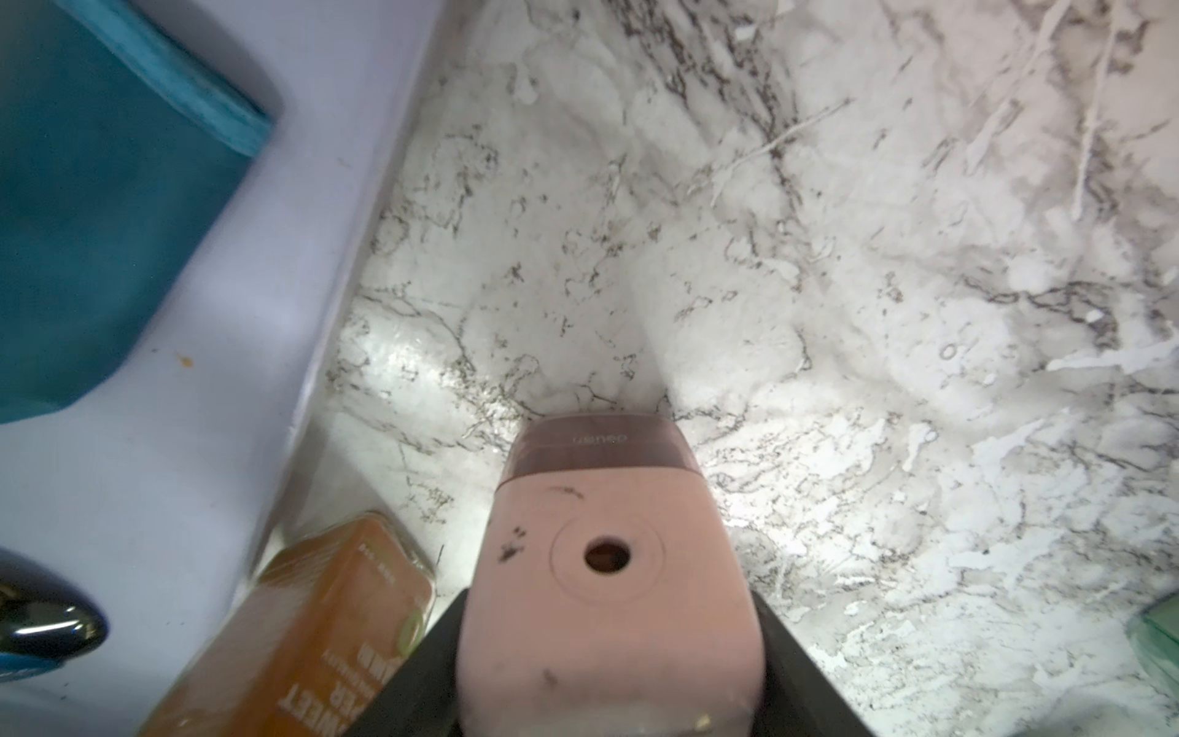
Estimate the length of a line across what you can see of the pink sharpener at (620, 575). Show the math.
Actual span ≈ 4.8 cm
Edge pixels: (474, 575), (742, 575)
Apparent span = 742 − 474 = 268 px
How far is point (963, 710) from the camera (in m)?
0.221
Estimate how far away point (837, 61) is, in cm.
10.1
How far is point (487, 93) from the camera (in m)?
0.099
